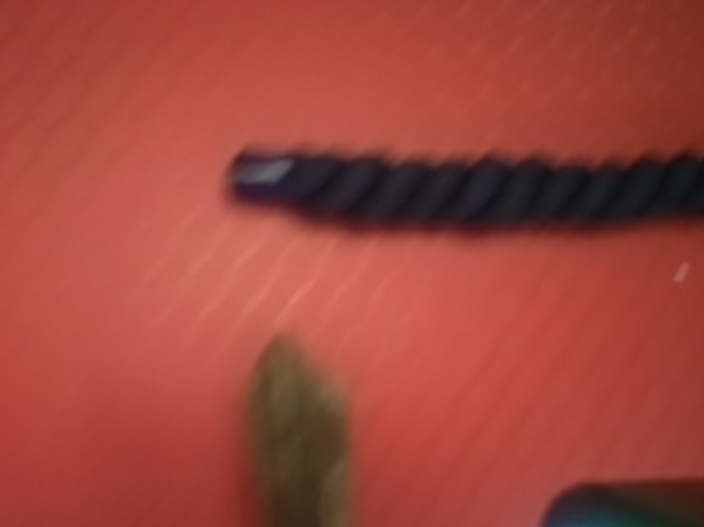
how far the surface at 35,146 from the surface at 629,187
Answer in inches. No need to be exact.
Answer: Straight line: 5 inches.
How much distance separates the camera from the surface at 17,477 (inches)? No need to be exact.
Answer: I'd say 6 inches.
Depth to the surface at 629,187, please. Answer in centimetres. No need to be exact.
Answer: I'd say 17 centimetres.
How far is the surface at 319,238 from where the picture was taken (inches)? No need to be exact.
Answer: Around 6 inches.
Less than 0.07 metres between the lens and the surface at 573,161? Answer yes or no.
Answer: No.
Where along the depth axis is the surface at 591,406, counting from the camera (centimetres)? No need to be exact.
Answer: Estimated at 17 centimetres.
